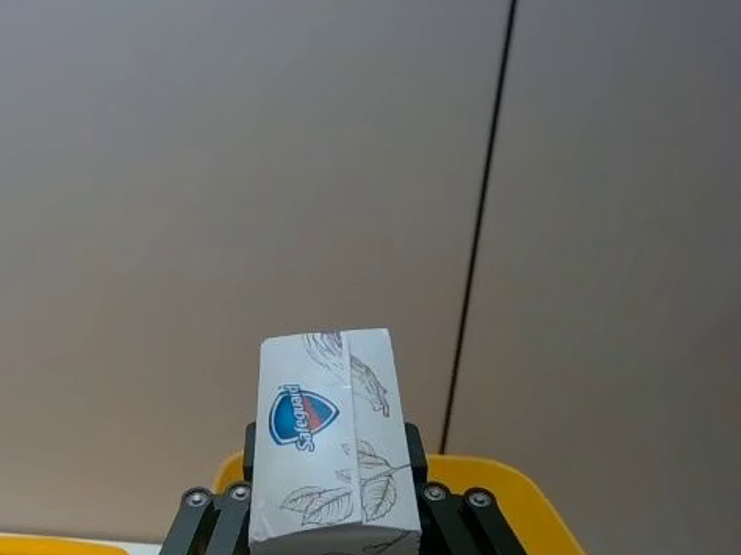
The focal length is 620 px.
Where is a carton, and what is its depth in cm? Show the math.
Pixel: (333, 491)
Edges: (254, 454), (406, 451)
Apparent size = √((406 − 254)² + (454 − 451)²) = 152 px
Physical size ≈ 3.3 cm
Depth = focal length × physical size / apparent size = 620 × 3.3 / 152 = 13.5 cm
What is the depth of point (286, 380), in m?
0.148
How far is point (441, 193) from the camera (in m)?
0.386
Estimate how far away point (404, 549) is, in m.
0.122
